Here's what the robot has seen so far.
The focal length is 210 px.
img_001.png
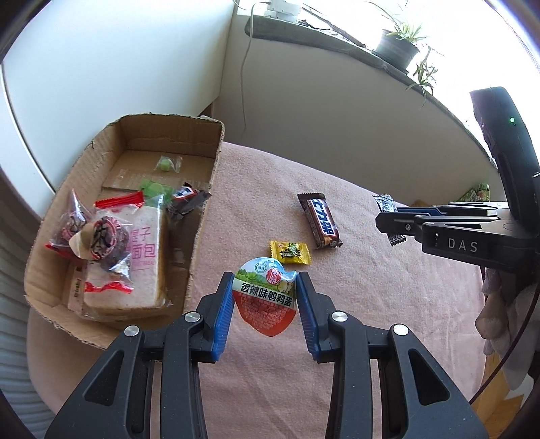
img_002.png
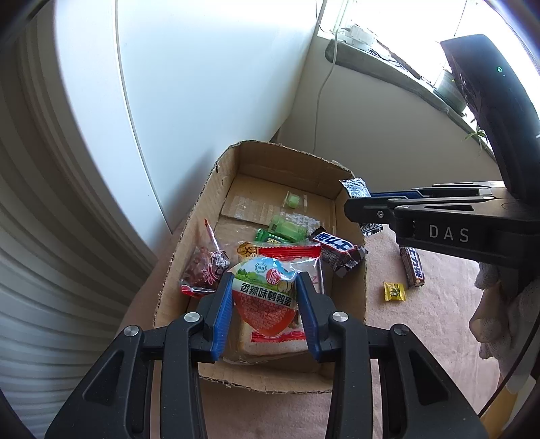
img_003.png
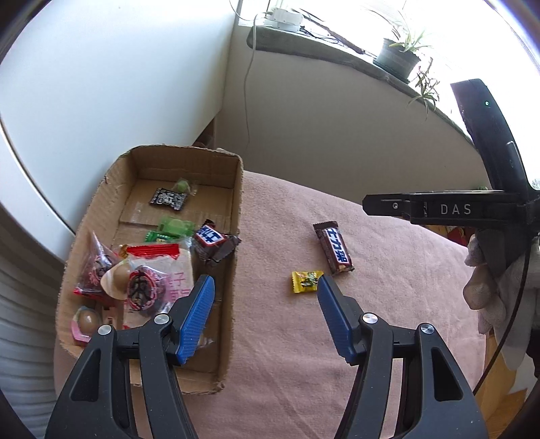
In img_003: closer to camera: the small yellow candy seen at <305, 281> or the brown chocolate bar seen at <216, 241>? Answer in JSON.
{"value": "brown chocolate bar"}
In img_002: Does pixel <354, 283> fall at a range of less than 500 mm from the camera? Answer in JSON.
{"value": true}
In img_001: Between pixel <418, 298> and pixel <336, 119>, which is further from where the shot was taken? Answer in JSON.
{"value": "pixel <336, 119>"}
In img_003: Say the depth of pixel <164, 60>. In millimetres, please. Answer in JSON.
{"value_mm": 233}
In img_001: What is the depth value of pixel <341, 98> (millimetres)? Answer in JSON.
{"value_mm": 530}
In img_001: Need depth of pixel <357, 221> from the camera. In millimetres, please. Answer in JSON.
{"value_mm": 277}
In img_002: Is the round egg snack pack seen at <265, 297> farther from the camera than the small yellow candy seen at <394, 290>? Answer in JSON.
{"value": false}
